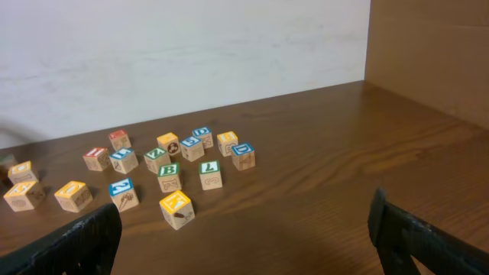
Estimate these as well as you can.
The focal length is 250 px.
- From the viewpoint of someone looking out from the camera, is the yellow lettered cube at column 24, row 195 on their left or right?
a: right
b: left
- b
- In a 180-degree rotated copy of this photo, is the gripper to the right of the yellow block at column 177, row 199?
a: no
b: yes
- a
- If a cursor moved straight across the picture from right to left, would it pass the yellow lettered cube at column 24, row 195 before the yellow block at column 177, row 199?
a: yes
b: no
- b
